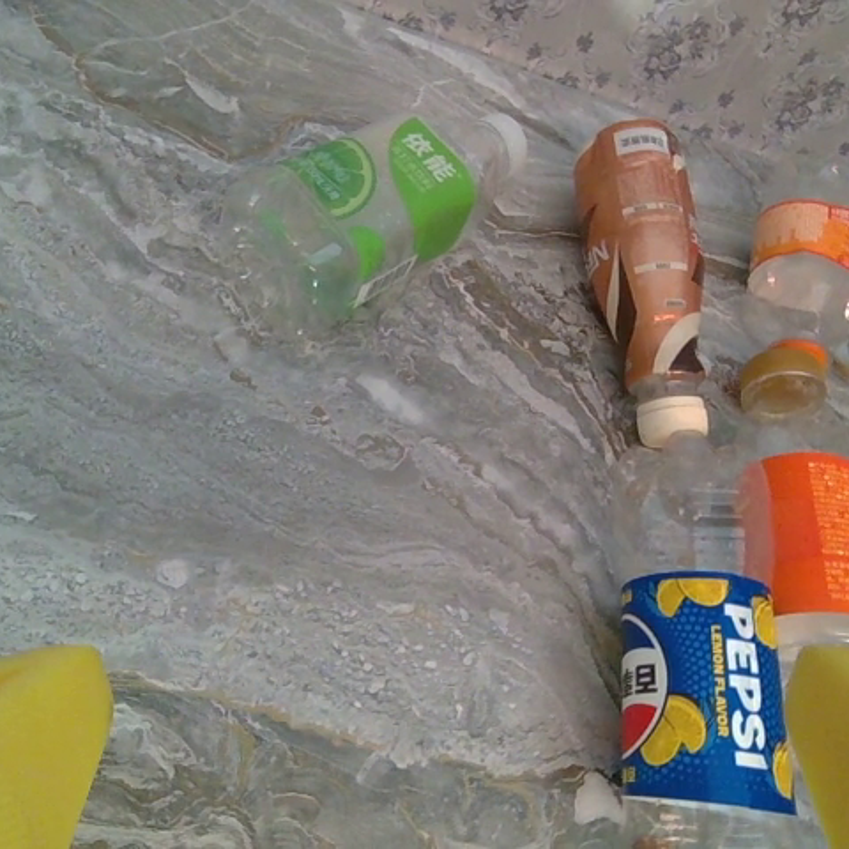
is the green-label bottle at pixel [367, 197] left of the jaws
yes

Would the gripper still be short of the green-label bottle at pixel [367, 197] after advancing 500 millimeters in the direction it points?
no

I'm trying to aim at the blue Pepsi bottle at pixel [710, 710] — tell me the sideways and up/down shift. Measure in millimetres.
right 90 millimeters, then down 115 millimeters

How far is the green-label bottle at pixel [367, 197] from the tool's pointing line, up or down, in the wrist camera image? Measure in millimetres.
up 35 millimeters

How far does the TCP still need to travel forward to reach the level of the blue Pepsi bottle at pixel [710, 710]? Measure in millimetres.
100 millimeters

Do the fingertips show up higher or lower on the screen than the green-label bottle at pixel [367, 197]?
lower

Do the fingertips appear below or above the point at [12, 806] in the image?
above

